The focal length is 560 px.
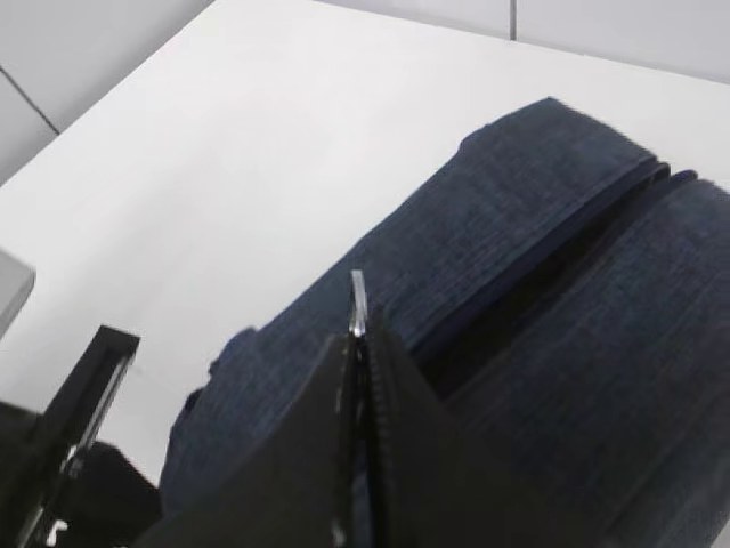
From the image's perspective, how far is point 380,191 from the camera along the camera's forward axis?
474mm

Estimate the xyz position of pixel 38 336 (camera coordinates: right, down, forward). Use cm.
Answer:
(-29.0, 7.3, 49.8)

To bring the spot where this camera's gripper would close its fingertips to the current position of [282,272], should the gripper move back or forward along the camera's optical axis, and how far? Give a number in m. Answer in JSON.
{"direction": "forward", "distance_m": 0.334}

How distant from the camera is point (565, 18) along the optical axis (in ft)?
1.583

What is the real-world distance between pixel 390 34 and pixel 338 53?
2.34 inches

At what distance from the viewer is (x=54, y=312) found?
1.673ft

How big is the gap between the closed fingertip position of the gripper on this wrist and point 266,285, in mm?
340

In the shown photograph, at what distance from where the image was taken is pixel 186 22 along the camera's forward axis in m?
0.745

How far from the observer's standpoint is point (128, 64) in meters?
0.708

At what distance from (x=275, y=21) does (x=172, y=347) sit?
0.435m

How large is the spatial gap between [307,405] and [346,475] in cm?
1.9

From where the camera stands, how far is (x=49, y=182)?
0.634 metres

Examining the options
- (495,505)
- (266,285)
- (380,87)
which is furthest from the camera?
(380,87)

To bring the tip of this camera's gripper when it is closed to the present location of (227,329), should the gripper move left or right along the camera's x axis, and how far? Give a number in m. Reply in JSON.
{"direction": "left", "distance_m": 0.108}

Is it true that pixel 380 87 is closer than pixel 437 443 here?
No

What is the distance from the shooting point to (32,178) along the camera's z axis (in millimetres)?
648

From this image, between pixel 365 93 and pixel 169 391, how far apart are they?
1.081ft

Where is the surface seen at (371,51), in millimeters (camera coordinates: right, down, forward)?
(4, -213, 593)

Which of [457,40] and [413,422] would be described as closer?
[413,422]

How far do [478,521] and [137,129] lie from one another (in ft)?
2.179

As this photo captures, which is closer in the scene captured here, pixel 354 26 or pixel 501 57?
pixel 501 57

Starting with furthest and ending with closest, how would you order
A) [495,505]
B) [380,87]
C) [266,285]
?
1. [380,87]
2. [266,285]
3. [495,505]

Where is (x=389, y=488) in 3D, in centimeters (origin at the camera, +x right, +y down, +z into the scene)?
(0.3, 2.8, 6.8)

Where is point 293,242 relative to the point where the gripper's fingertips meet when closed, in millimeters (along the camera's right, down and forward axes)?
(-61, -34, 349)

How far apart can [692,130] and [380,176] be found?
0.239 m

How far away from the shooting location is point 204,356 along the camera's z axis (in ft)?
1.411

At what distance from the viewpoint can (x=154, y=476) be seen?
0.386m
